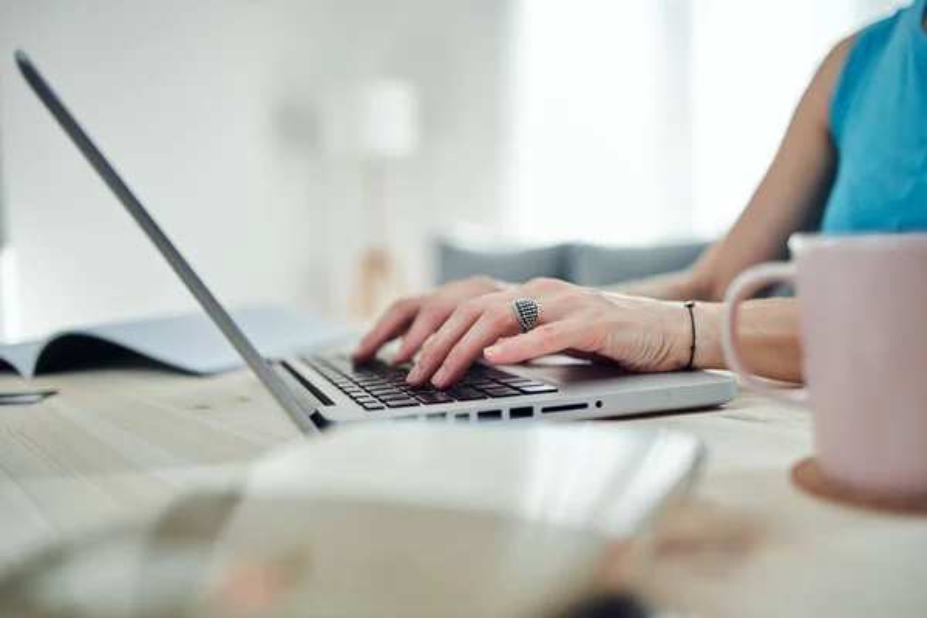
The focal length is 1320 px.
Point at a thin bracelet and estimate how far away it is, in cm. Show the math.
Location: (692, 320)
Edges: (691, 300), (691, 370)
Size in pixels = 370 - 300 = 70 px
True size ≈ 4.3 cm
Depth = focal length * true size / size in pixels = 1320 * 4.3 / 70 = 81.1 cm
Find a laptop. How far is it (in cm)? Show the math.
Location: (387, 385)
Edges: (16, 57), (720, 404)
Size in pixels = sqrt((720 - 16)^2 + (404 - 57)^2) = 785 px
True size ≈ 43.6 cm
Depth = focal length * true size / size in pixels = 1320 * 43.6 / 785 = 73.3 cm
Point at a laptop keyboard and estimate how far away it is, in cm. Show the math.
Location: (402, 394)
Edges: (306, 360), (553, 391)
Size in pixels = sqrt((553 - 306)^2 + (391 - 360)^2) = 249 px
True size ≈ 14.4 cm
Depth = focal length * true size / size in pixels = 1320 * 14.4 / 249 = 76.3 cm
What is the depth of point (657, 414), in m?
0.74
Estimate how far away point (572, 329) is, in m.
0.76
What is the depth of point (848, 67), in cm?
104.0
